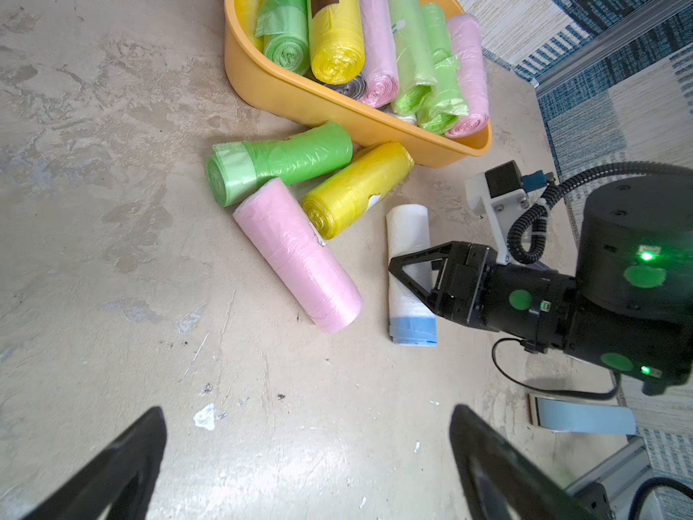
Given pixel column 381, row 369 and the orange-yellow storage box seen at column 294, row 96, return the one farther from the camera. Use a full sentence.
Of pixel column 381, row 369 and the orange-yellow storage box seen at column 294, row 96, the one with the larger depth is pixel column 381, row 369.

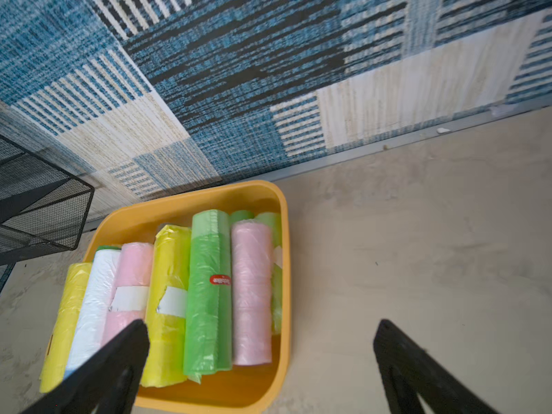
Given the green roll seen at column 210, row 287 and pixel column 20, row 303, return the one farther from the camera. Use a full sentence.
Of the green roll seen at column 210, row 287 and pixel column 20, row 303, the one with the larger depth is pixel column 20, row 303.

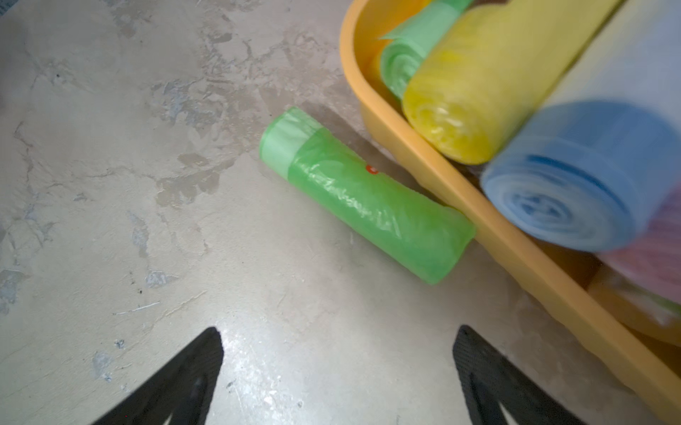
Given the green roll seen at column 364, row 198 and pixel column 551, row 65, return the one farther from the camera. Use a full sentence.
Of the green roll seen at column 364, row 198 and pixel column 551, row 65, the one with the larger depth is the green roll seen at column 364, row 198.

